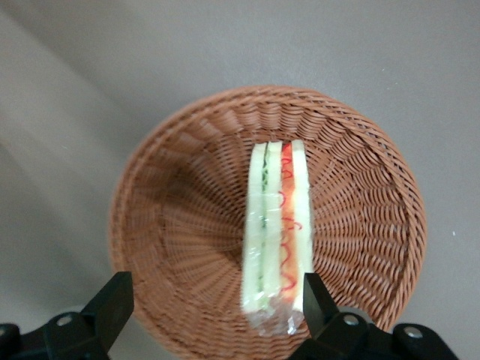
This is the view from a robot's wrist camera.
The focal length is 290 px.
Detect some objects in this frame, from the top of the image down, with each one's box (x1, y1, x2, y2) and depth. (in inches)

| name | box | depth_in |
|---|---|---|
| brown wicker basket | [110, 86, 426, 360] | 12.3 |
| wrapped sandwich | [242, 140, 313, 334] | 8.5 |

